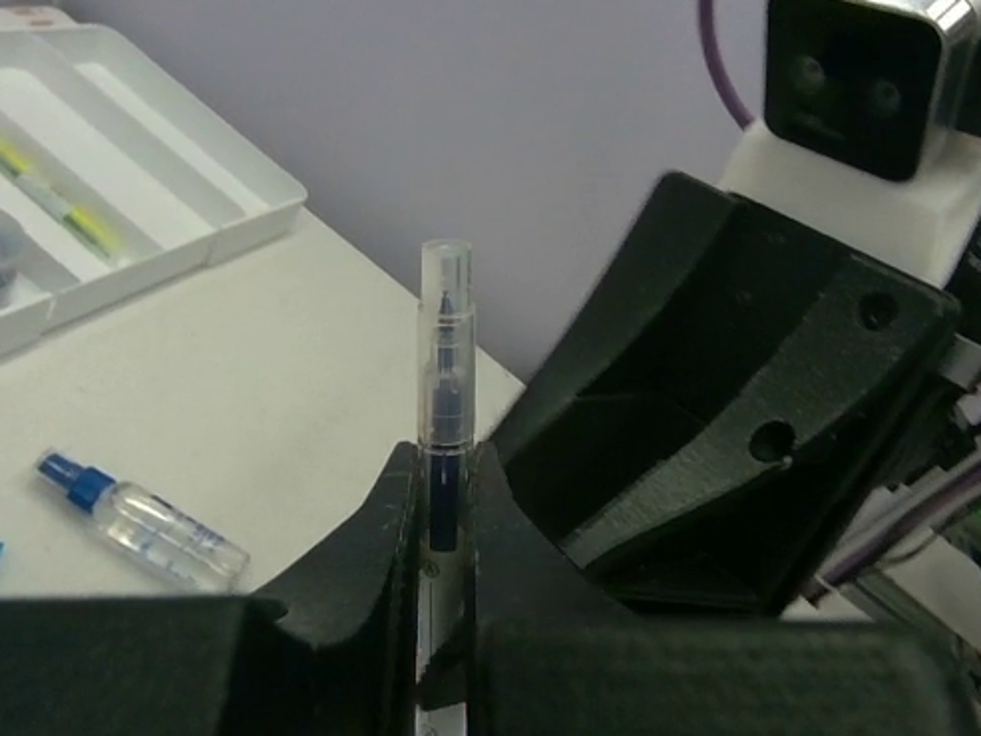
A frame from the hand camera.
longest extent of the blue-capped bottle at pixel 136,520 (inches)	5.0
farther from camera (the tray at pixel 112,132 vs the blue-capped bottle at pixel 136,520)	tray
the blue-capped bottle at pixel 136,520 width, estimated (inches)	1.3
